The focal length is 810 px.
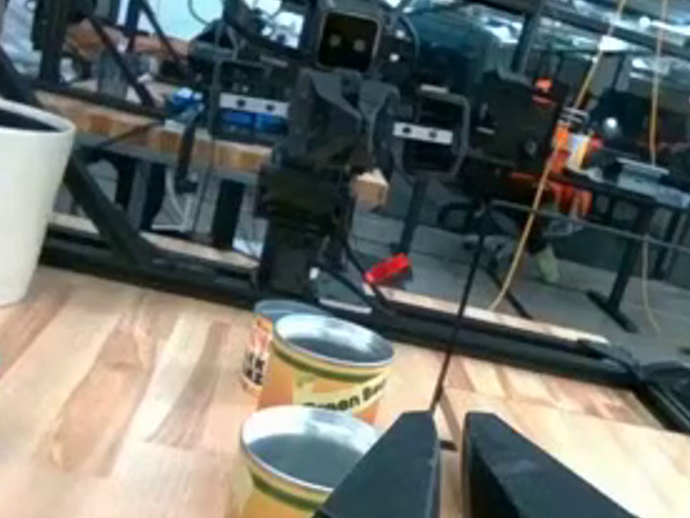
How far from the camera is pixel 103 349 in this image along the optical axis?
0.55 metres

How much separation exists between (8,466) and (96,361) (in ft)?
0.45

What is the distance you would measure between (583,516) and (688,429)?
69.5cm

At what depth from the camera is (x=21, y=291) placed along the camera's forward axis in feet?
1.99

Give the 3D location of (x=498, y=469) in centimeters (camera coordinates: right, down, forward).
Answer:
(1.6, 2.2, 8.4)

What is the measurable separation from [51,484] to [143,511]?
0.154 feet

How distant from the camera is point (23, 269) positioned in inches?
24.07

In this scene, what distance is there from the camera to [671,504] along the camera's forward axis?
0.51 metres

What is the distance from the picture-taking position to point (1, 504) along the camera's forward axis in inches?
14.54

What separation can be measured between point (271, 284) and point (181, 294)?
3.09 inches

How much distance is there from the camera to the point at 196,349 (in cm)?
58.9

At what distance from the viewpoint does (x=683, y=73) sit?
4286mm

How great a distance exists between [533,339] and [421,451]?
2.525ft

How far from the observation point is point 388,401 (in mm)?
594

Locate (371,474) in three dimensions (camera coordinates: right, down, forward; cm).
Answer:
(0.3, 2.3, 8.4)

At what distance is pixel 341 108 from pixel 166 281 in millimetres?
242

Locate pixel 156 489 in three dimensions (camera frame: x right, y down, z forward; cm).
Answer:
(-9.5, 11.7, 41.1)

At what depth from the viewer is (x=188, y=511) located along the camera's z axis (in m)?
0.40
